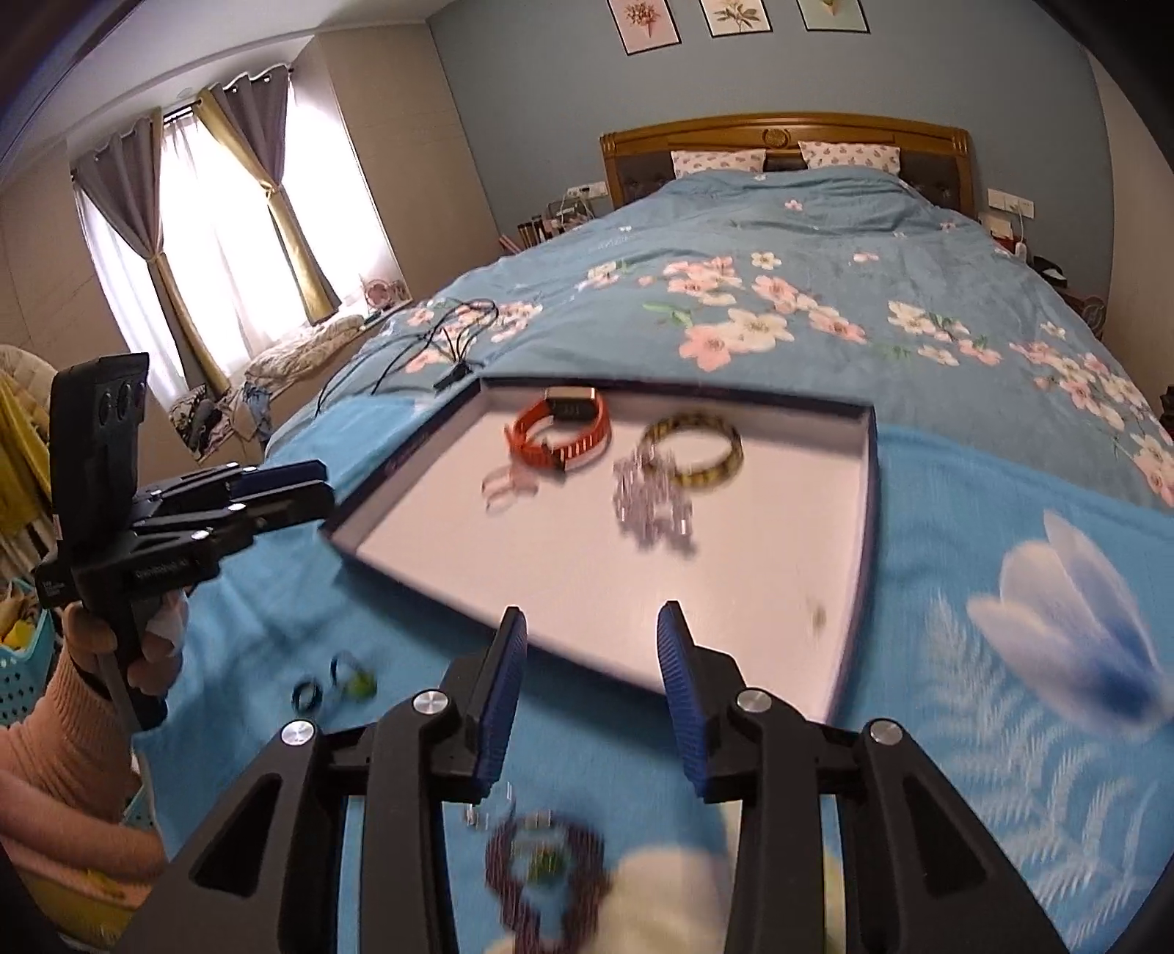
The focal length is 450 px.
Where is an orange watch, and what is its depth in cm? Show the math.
Pixel: (564, 405)
Opposite edges: (519, 458), (601, 397)
Apparent size = sqrt((601 - 519)^2 + (458 - 397)^2) = 102 px
True size: about 6.7 cm
Distance from the camera = focal length * true size / apparent size = 450 * 6.7 / 102 = 29.6 cm
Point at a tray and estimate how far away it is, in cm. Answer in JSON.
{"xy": [772, 584], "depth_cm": 18.8}
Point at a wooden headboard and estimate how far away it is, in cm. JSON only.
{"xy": [633, 157], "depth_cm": 172.6}
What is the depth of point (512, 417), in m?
0.35
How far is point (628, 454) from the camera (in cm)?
27.8
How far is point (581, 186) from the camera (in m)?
2.05
